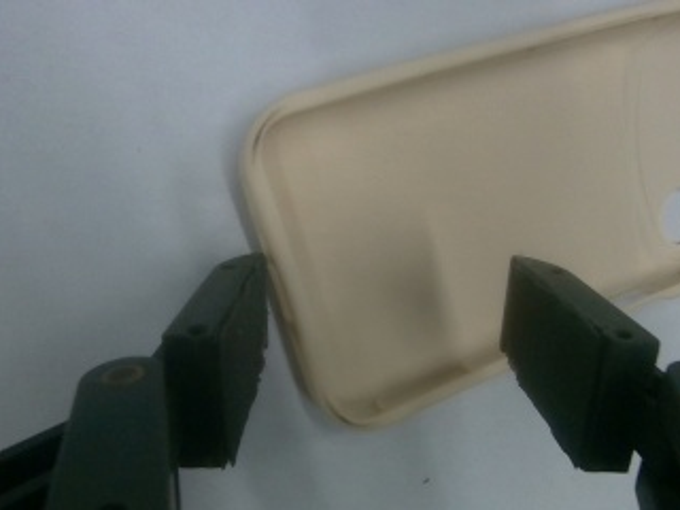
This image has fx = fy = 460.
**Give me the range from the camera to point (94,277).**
Somewhere near 4.1 inches.

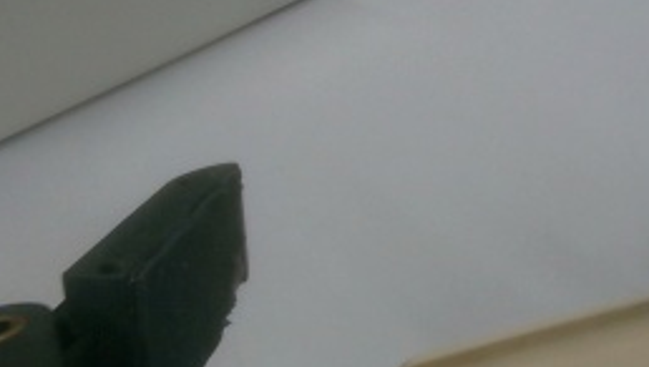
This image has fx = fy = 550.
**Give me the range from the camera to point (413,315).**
Somewhere near 8.3 inches.

